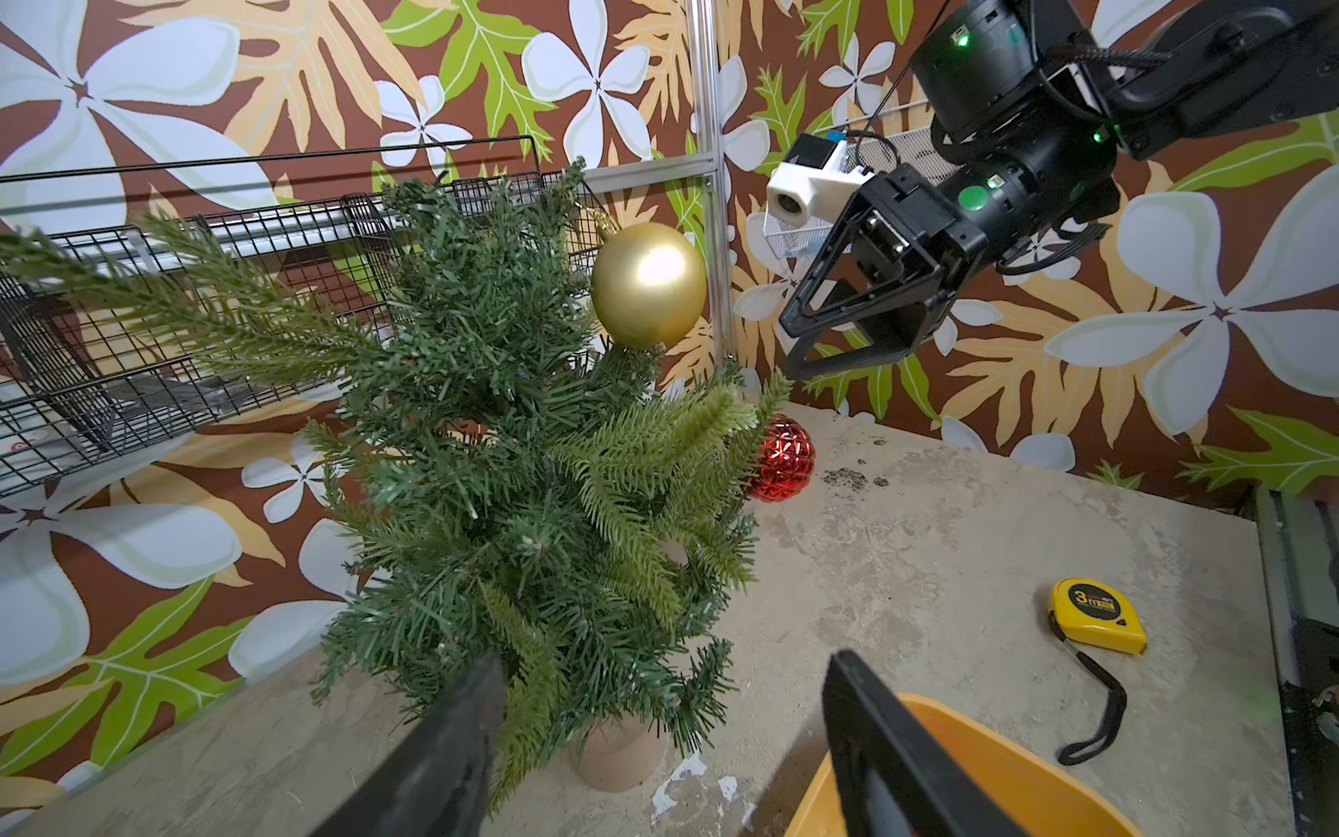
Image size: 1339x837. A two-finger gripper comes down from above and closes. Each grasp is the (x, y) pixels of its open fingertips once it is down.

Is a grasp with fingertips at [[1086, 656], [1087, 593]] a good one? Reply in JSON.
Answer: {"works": true}

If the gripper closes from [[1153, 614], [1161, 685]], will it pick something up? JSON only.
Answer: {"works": false, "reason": "slips"}

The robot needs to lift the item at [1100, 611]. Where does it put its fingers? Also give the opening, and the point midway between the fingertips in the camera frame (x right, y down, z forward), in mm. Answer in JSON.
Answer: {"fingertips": [[1034, 597], [1164, 656]], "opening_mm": 86, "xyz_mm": [371, 170, 406]}

